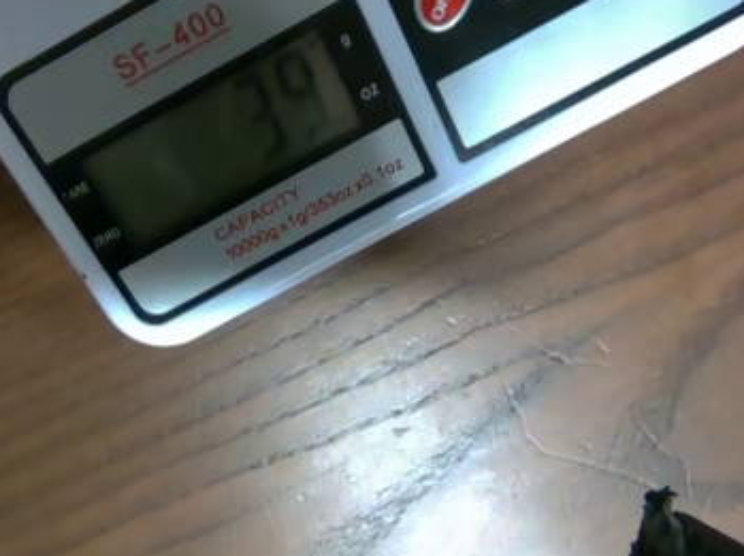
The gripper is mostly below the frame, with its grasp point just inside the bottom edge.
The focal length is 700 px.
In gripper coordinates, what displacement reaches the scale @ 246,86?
Left 1.1 centimetres, then up 5.2 centimetres, then forward 6.6 centimetres.
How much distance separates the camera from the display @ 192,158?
13.5 centimetres.
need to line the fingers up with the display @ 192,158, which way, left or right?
Left.
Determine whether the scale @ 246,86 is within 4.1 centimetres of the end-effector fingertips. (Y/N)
N.
